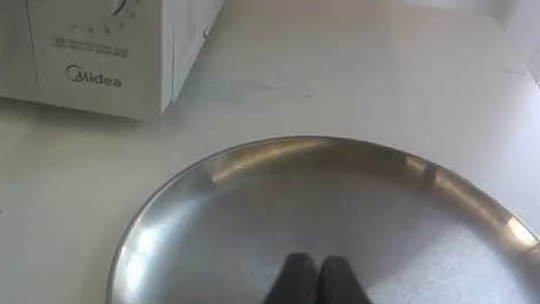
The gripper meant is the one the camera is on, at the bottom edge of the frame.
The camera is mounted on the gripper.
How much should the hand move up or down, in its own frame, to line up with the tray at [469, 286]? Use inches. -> It's 5.0 inches down.
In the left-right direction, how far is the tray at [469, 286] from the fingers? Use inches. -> My estimate is 3.7 inches to the right.
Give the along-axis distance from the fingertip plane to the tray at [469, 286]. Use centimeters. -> 19.1 centimeters or so.
